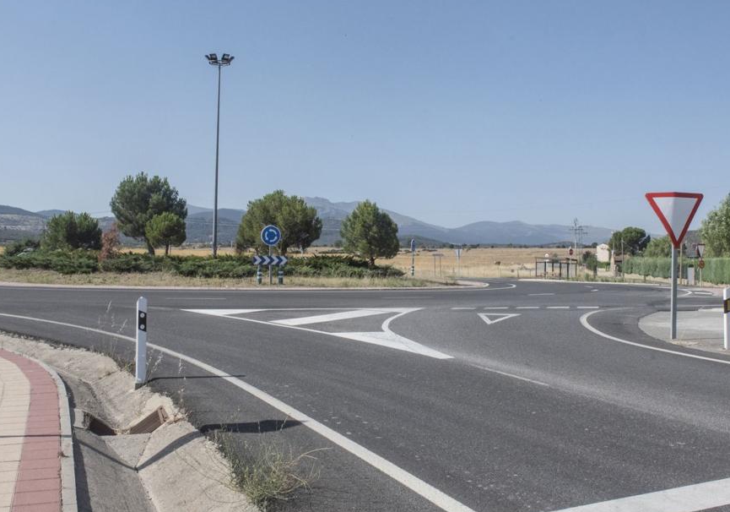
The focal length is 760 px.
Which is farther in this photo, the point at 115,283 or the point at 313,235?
the point at 313,235

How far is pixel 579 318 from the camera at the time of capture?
1788 centimetres

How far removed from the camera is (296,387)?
27.5 feet

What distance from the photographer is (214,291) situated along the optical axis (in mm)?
27048

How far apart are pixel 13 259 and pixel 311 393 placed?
120ft

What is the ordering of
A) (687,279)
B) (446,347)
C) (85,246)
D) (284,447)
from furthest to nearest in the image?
(85,246) → (687,279) → (446,347) → (284,447)

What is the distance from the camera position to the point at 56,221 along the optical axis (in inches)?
2682

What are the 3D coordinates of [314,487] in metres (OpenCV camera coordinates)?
(-0.32, 1.47, 4.89)

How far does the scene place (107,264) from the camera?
36.6 meters

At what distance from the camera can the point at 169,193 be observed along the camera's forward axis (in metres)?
77.4

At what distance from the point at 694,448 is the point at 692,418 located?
1.09 meters

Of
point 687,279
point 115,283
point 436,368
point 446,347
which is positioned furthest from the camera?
point 687,279

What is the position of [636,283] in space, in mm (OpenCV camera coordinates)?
(17154, 1717, 48572)

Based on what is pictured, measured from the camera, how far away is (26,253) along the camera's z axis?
41.8 metres

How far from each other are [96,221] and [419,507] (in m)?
72.4

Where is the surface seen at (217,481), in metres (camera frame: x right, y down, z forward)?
(-0.95, 1.44, 4.91)

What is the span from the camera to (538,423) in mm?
6711

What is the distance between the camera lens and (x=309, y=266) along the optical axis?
38.7m

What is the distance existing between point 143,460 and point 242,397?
1762 millimetres

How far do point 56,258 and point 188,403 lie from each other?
1338 inches

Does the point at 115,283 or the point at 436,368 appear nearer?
the point at 436,368

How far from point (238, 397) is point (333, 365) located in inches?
89.7

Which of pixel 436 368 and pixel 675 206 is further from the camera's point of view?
pixel 675 206
